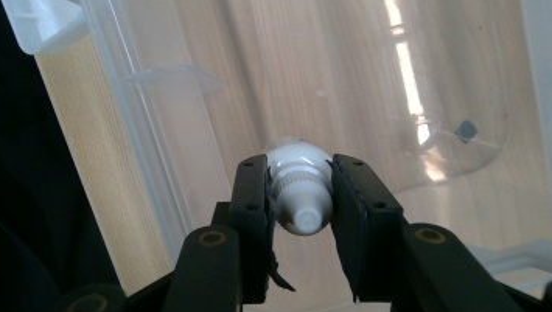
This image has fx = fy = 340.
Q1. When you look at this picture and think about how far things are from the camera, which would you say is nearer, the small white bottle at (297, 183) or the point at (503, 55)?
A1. The small white bottle at (297, 183), I think.

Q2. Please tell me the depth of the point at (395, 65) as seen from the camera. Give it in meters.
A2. 0.200 meters from the camera.

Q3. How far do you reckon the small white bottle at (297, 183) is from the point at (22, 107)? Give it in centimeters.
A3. I get 23.3 centimeters.

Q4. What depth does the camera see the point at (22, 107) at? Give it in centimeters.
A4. The camera is 23.2 centimeters from the point at (22, 107).

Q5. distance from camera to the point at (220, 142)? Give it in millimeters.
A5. That's 205 millimeters.

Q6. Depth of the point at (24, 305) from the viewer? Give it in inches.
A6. It's roughly 10.5 inches from the lens.

